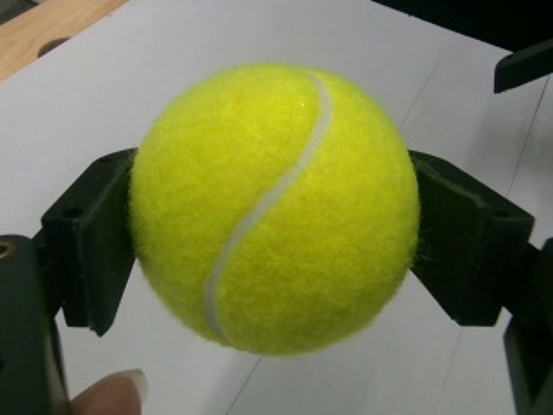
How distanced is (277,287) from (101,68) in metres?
0.320

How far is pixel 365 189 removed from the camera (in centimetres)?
7.8

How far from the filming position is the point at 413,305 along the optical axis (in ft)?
0.790

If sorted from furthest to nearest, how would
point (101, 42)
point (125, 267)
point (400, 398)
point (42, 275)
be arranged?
point (101, 42) → point (400, 398) → point (125, 267) → point (42, 275)

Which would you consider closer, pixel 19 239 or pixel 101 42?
pixel 19 239

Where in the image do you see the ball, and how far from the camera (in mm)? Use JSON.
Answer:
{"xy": [273, 208], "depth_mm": 73}

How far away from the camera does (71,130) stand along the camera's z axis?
0.276 m

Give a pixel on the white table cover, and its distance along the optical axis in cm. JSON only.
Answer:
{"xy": [6, 147], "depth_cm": 25.8}

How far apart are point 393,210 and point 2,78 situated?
0.398m

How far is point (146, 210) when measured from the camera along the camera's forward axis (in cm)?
8.4

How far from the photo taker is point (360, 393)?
20.8 centimetres

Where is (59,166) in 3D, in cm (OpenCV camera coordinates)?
(-15.6, -2.9, 25.6)

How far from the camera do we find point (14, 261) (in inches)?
2.61

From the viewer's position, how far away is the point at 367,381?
212mm

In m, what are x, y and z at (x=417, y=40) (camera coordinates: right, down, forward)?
(0.147, -0.176, 0.408)

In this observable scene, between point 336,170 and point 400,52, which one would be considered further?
point 400,52

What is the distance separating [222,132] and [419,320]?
8.06 inches

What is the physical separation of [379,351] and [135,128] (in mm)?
232

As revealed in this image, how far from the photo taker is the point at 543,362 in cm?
7.2
